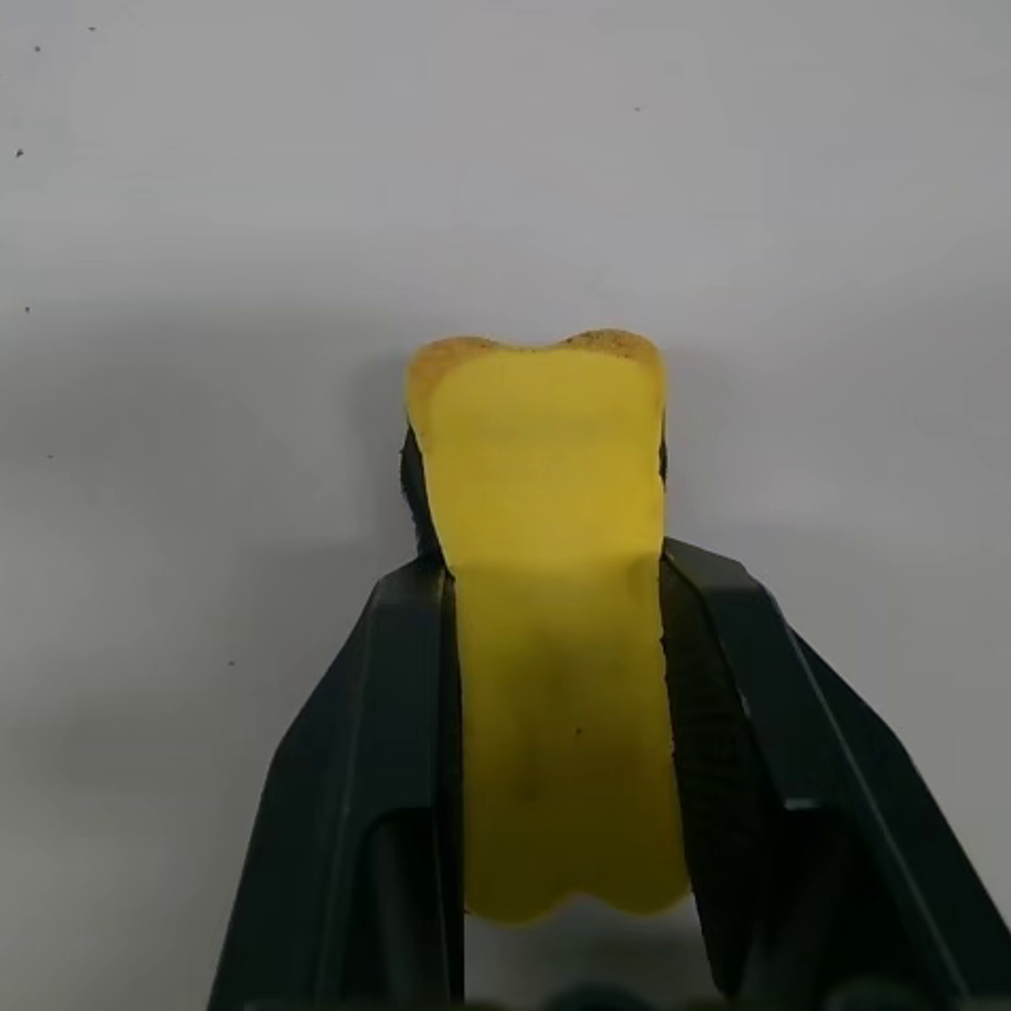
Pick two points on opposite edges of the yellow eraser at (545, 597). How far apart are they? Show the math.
Real span ~ 5.9 cm
Edge pixels: (534, 349), (559, 901)
Span in pixels = sqrt((559 - 534)**2 + (901 - 349)**2) = 553 px
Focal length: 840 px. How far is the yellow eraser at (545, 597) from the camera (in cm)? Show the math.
Depth = focal length * real span / span in pixels = 840 * 5.9 / 553 = 9.0 cm
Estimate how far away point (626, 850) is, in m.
0.08
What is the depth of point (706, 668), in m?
0.07
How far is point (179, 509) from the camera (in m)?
0.12
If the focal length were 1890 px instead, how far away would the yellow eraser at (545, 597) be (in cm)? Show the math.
Depth = focal length * real span / span in pixels = 1890 * 5.9 / 553 = 20.2 cm
